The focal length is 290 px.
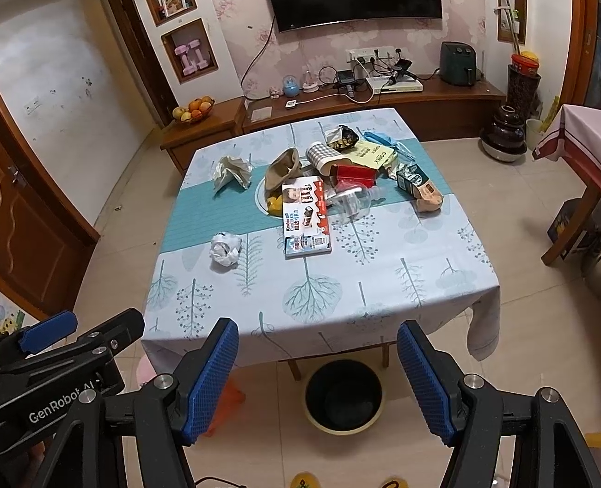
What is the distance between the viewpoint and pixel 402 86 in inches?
60.68

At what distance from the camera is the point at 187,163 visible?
5.426 feet

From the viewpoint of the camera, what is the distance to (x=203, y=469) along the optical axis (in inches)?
31.72

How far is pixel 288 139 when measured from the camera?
0.80 meters

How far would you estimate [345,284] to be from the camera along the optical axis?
0.45 m

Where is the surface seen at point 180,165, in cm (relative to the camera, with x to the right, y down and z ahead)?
(-77.6, -50.6, 165.9)

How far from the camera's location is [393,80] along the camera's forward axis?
1.57m

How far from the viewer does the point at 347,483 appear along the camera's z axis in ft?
2.32

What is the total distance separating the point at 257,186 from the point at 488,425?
26.35 inches

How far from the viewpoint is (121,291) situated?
150.0 cm

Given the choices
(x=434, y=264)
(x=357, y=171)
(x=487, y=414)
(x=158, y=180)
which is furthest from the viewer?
(x=158, y=180)

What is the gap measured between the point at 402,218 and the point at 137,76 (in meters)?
3.30

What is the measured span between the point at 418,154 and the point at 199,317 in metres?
0.61

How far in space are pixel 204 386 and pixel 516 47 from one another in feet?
8.86

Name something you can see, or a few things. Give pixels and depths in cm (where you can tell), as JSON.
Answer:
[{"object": "crumpled wrapper", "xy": [233, 172], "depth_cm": 66.4}, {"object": "flat chocolate box", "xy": [305, 217], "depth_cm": 53.8}, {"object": "tree-print cloth", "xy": [351, 289], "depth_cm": 44.5}, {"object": "crumpled white paper ball", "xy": [226, 249], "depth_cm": 51.7}, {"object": "clear plastic bottle", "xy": [353, 204]}, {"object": "black bin", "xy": [344, 397], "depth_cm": 87.8}]

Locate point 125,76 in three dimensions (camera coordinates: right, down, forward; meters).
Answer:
(-1.965, -1.857, 2.293)

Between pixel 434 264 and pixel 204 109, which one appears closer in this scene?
pixel 434 264

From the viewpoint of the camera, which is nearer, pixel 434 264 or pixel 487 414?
pixel 487 414
